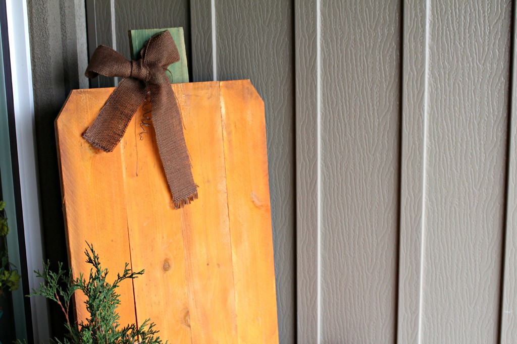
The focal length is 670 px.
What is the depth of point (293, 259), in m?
1.873
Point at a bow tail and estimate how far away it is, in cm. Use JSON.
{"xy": [172, 145], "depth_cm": 173.3}
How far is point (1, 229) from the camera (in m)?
1.784
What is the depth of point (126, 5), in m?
1.895
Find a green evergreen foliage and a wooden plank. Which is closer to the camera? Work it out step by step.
Green evergreen foliage: pixel (94, 304), depth ≈ 145.2 cm
Wooden plank: pixel (249, 212), depth ≈ 181.3 cm
Depths: 145.2 < 181.3
Answer: green evergreen foliage
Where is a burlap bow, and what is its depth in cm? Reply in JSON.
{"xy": [132, 101], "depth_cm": 171.5}
